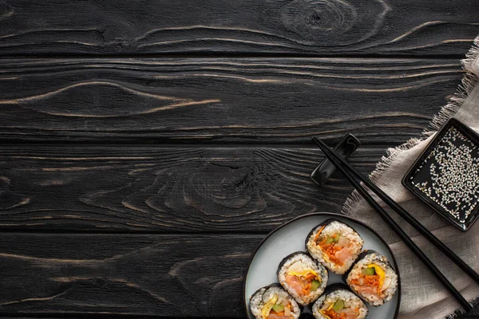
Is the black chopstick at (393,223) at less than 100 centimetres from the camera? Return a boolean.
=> true
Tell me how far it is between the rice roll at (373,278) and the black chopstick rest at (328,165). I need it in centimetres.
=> 11.8 centimetres
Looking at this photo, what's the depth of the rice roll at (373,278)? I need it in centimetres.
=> 66.7 centimetres
